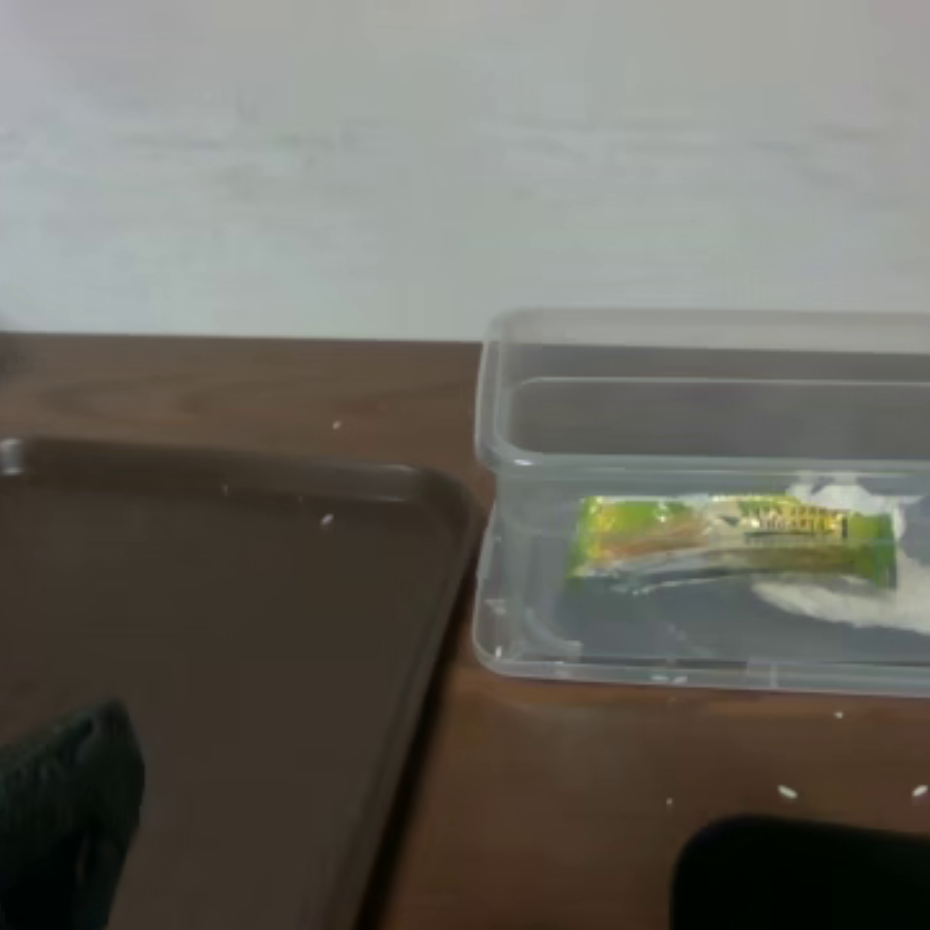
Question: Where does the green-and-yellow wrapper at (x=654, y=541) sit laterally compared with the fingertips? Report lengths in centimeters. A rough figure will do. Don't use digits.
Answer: right: five centimetres

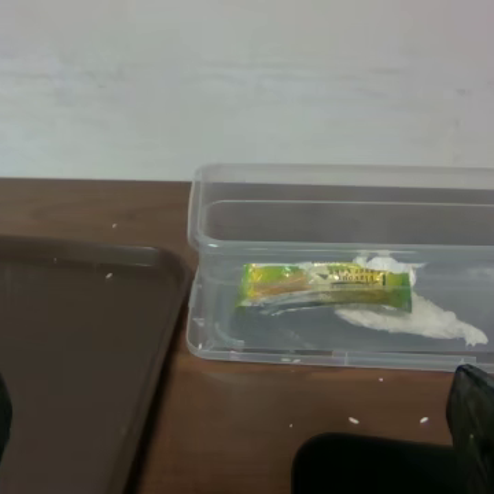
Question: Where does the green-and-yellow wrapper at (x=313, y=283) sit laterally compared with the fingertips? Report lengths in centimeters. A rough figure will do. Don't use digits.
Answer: right: seven centimetres

